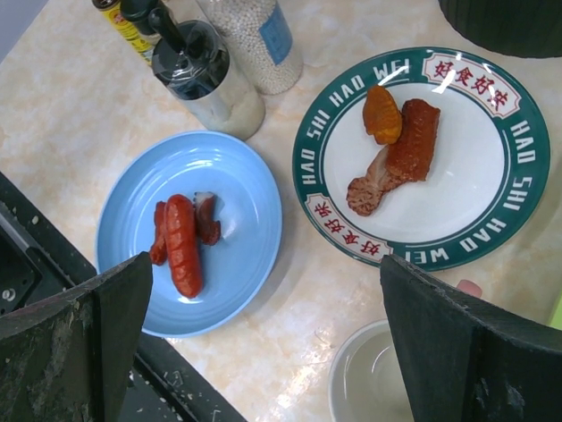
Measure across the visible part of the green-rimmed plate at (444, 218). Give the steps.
Physical size ≈ 19.9 cm
Edges: (294, 145), (548, 170)
Apparent size = √((548 − 294)² + (170 − 145)²) = 255 px
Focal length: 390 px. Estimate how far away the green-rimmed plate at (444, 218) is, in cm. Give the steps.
Depth = focal length × physical size ÷ apparent size = 390 × 19.9 ÷ 255 = 30.4 cm
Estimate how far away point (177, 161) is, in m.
0.40
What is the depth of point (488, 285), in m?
0.29
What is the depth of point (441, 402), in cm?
9.6
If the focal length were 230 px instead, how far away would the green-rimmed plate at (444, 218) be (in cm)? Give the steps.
Depth = focal length × physical size ÷ apparent size = 230 × 19.9 ÷ 255 = 17.9 cm
